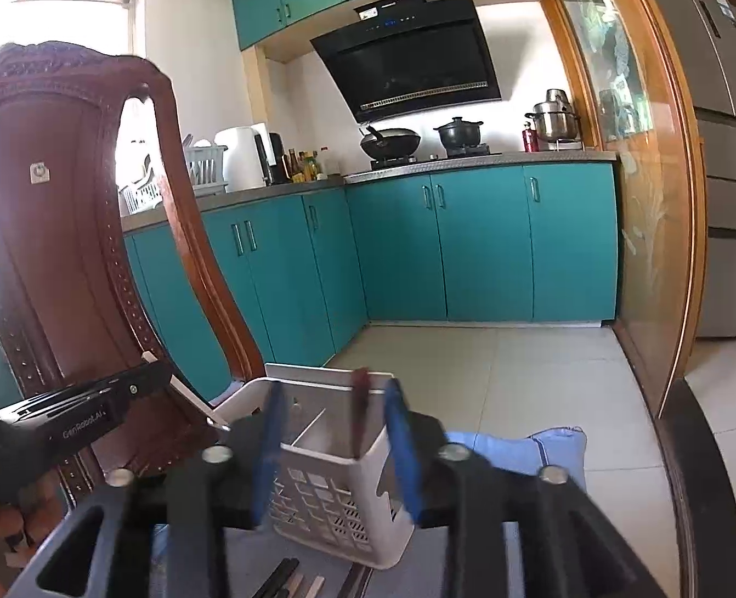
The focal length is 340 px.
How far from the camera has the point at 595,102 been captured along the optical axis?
118.3 cm

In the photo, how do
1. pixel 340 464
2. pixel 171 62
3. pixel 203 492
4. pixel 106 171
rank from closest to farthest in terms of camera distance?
pixel 203 492
pixel 340 464
pixel 106 171
pixel 171 62

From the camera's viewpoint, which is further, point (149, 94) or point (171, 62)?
point (171, 62)

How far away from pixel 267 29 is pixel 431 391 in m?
2.077

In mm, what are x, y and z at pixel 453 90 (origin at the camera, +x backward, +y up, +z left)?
(-1580, 1148, -496)

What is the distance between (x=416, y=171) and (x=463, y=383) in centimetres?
91.6

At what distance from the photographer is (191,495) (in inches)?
2.53

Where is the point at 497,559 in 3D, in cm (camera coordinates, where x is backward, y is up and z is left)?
(-5.1, -5.3, -2.8)

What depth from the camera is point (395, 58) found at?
147.9 cm

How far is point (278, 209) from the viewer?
1.143 metres

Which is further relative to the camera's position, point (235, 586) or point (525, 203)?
point (525, 203)

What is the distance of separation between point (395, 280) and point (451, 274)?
279mm

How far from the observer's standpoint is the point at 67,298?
0.232m

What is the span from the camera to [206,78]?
1.367 metres

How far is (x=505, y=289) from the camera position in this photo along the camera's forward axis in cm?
148.4

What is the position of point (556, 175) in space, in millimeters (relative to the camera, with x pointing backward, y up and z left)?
(-1208, 518, -808)

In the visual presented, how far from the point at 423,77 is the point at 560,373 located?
160.2 centimetres

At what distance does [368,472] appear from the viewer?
0.655 ft

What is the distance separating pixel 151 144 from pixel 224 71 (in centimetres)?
163.4

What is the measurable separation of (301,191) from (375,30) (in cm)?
102.2

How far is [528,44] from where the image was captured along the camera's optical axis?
54.24 inches

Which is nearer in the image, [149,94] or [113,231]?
[113,231]

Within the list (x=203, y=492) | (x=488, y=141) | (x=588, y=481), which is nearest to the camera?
(x=203, y=492)
